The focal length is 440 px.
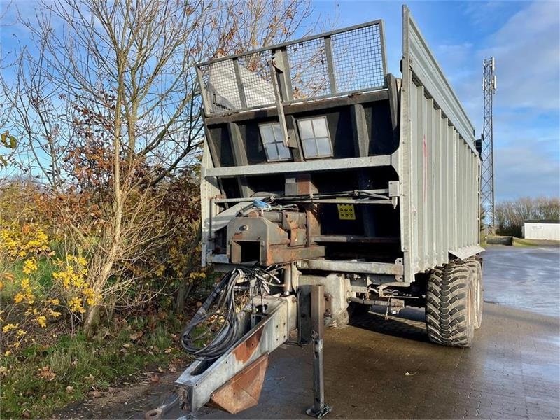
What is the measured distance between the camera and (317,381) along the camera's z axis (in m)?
3.84

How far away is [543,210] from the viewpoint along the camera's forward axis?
42062 mm

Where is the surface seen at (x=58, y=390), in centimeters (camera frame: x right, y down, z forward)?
(-215, 176, 429)

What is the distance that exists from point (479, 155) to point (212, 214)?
622 cm

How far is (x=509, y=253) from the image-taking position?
2464 centimetres

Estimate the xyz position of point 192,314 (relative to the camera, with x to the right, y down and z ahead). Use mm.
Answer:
(-1423, 1695, 7148)

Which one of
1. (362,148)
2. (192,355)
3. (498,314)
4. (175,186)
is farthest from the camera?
(498,314)

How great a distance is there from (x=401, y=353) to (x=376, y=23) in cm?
409

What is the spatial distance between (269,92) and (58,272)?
128 inches

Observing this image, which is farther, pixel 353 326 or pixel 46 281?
pixel 353 326

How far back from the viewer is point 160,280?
708 centimetres

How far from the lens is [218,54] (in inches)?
288

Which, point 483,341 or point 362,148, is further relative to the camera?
point 483,341

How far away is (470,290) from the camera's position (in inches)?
233

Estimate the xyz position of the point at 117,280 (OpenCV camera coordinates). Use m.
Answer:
(-2.19, 0.95, 5.97)

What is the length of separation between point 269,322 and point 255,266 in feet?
1.77

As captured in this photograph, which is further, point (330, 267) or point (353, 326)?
point (353, 326)

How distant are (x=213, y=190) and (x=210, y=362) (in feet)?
7.01

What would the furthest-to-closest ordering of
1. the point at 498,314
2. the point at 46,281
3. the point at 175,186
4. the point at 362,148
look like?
the point at 498,314, the point at 175,186, the point at 46,281, the point at 362,148

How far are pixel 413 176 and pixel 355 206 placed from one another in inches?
26.2

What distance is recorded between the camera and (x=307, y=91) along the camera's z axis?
7180mm

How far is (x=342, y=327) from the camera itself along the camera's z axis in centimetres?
707

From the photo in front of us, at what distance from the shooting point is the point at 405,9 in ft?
12.9
